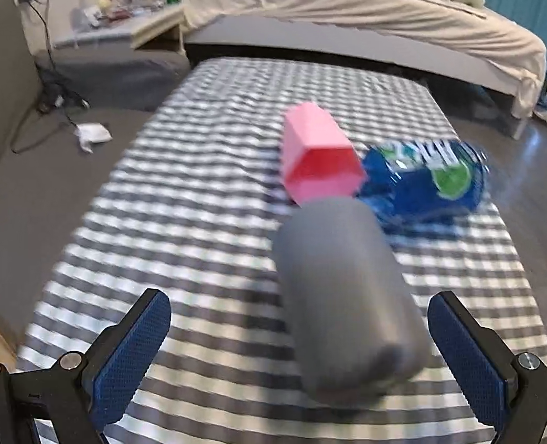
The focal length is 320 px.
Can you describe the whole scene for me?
A gripper with two dark blue pads reaches over a table with a black-and-white cloth, where a rounded grey object lies in front of a pink object and a blue and green cylinder. Behind the table is what looks like a bed with a pale cover, and a cable with a white item lies on the grey floor to the left.

Range to the pink cup at column 318, row 165 (millimetres)? No need to be exact.
244

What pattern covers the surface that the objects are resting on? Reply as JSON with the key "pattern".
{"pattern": "checked"}

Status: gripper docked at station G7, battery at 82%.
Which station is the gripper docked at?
The gripper is docked at station G7.

What is the Euclidean distance between the bed at column 352, row 5 and the checked tabletop at column 205, row 209 (millimetres)? No need to be exact.
1348

the checked tabletop at column 205, row 209 or the bed at column 352, row 5 nearer to camera
checked tabletop

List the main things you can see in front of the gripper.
There is a rounded grey object, a pink object with an open end, and a blue and green cylinder on a cloth-covered table.

Depth to the point at column 471, row 33, please. Answer in millimetres. No need to be exact.
1085

